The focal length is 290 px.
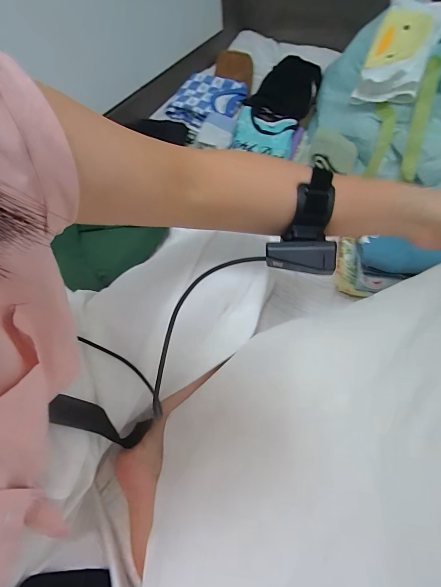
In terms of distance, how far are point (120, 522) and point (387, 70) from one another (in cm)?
88.7

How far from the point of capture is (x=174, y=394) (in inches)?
17.15

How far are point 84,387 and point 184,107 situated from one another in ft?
2.306

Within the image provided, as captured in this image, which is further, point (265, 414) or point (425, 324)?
point (265, 414)

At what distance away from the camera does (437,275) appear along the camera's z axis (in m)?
0.307

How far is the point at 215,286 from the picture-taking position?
0.422 m

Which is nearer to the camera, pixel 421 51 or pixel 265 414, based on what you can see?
pixel 265 414

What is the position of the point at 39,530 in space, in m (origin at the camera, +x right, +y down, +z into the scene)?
(-0.172, 0.227, 0.285)

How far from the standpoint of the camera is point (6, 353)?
19.8 cm

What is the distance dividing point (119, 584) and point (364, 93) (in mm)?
900

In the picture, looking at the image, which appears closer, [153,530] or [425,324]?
[425,324]

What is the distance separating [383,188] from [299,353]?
0.225 metres

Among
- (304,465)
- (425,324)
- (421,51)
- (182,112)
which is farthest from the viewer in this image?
(182,112)

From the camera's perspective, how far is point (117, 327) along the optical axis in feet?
1.358

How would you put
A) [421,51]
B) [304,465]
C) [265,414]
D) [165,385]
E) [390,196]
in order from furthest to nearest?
1. [421,51]
2. [165,385]
3. [265,414]
4. [304,465]
5. [390,196]

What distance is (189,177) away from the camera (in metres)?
0.267

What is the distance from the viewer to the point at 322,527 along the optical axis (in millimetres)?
314

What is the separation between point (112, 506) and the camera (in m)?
0.438

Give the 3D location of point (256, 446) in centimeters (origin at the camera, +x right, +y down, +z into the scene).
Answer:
(4.8, 19.9, 37.6)

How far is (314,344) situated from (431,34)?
0.652m

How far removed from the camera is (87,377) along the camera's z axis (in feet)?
1.294

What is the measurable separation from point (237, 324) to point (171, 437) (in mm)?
184

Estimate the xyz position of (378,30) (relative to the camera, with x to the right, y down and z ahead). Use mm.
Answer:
(332, -549, 606)
